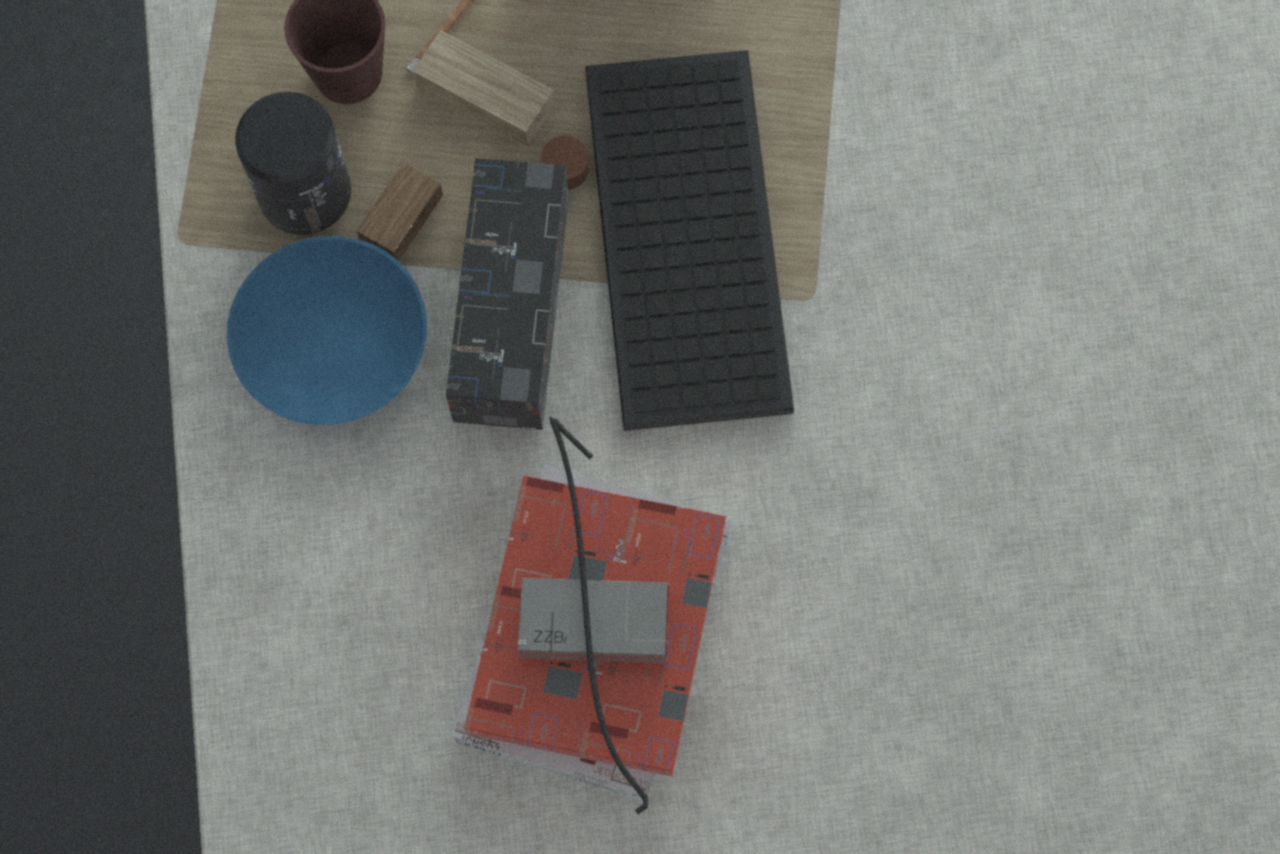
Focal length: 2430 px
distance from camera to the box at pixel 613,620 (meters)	1.7
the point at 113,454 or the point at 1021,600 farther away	point at 113,454
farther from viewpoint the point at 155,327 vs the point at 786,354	point at 155,327
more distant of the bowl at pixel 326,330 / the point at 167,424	point at 167,424
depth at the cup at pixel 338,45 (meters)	1.9
